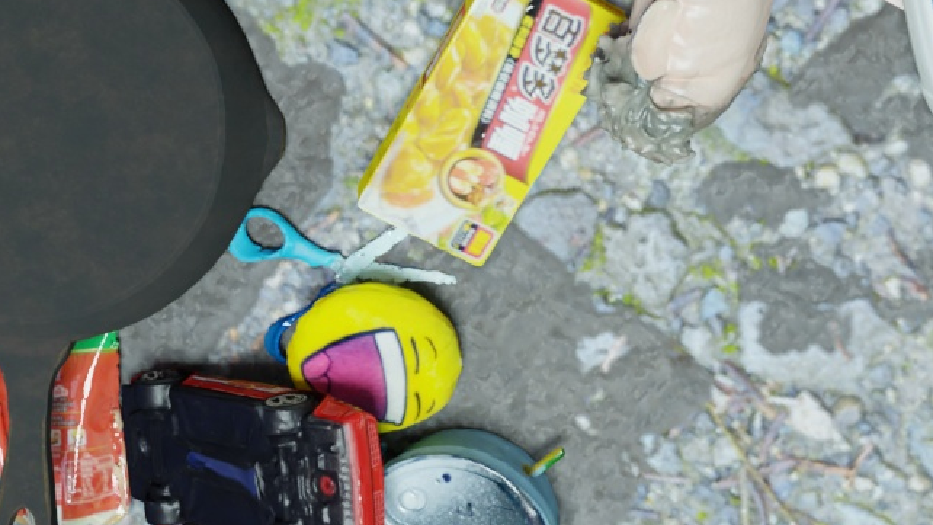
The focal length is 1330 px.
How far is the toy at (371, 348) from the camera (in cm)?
71.0
